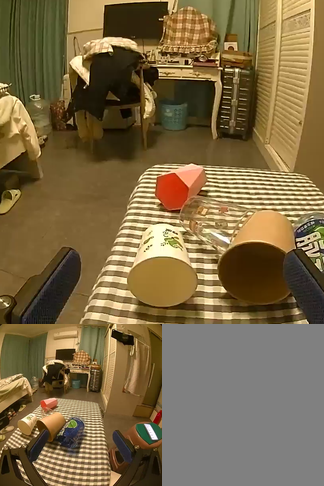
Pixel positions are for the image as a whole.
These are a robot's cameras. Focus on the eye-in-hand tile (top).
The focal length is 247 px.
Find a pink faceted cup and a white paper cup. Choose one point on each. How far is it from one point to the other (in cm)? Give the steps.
Pink faceted cup: pixel (179, 185), depth ≈ 39.0 cm
White paper cup: pixel (162, 266), depth ≈ 22.4 cm
Offset in the image plane ≈ 7.6 cm
Depth offset = 39.0 − 22.4 = 16.6 cm
Straight-line distance = √(offset in the image plane² + depth offset²) = √(7.6² + 16.6²) = 18.3 cm
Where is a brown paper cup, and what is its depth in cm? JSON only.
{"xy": [257, 258], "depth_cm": 28.6}
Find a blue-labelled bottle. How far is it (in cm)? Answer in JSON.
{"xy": [323, 246], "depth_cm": 23.6}
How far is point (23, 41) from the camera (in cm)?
251.4
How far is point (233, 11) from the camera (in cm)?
215.9
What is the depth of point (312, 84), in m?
1.06
